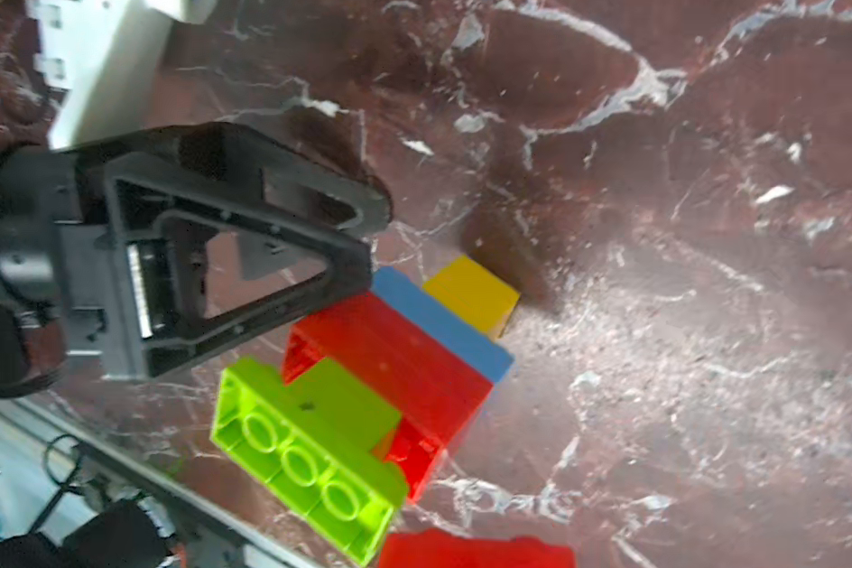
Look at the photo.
In real life, the green lego brick at pixel (302, 430) is about 2.5 inches long.
The green lego brick at pixel (302, 430) is at a depth of 6.9 inches.
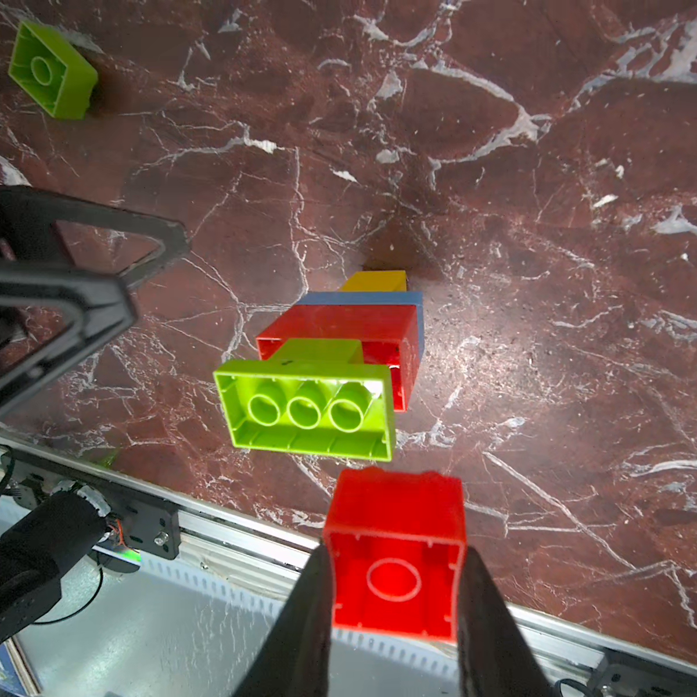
The lime green lego brick at pixel (50, 71) is at a depth of 9.1 inches.
